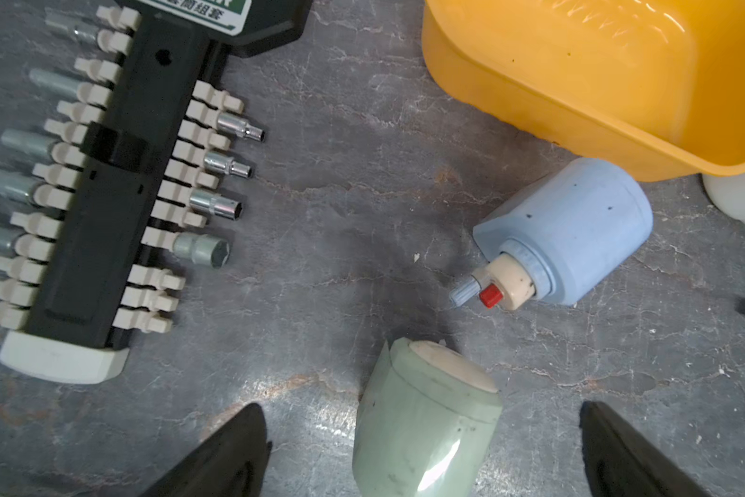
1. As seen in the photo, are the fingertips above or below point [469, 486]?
Above.
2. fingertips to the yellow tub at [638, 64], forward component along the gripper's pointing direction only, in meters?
0.23 meters.
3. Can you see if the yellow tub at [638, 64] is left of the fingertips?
Nope.
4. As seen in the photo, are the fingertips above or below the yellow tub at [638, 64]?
Below.
